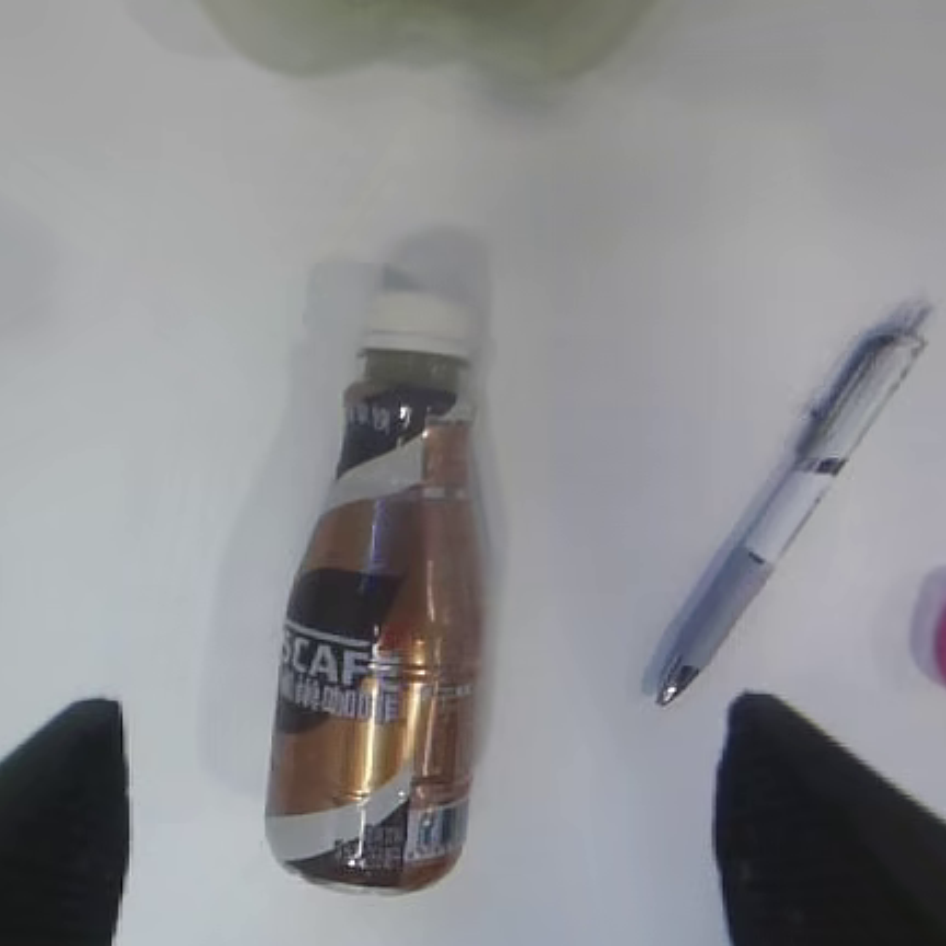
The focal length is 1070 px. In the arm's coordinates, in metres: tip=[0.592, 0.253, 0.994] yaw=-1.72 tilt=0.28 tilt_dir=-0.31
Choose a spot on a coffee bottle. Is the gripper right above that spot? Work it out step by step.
Coffee bottle: at (384, 660)
Where the gripper would land: (387, 549)
Offset right in the image ≈ -0.001 m
Offset up in the image ≈ -0.028 m
Image right, in the arm's axes = (cos(yaw), sin(yaw)) = (cos(-1.72), sin(-1.72)) = (-0.149, -0.989)
Image up, in the arm's axes = (-sin(yaw), cos(yaw)) = (0.989, -0.149)
Move = offset right × image right + offset up × image up = -0.001 × (-0.149, -0.989) + (-0.028) × (0.989, -0.149) = (-0.028, 0.005) m
Target = tip + move = (0.592, 0.253) + (-0.028, 0.005) = (0.564, 0.258) m
Length of the move = √((-0.028)² + 0.005²) = 0.028 m
Lined up (within 0.02 m)? 0.028 ≥ 0.02, so no
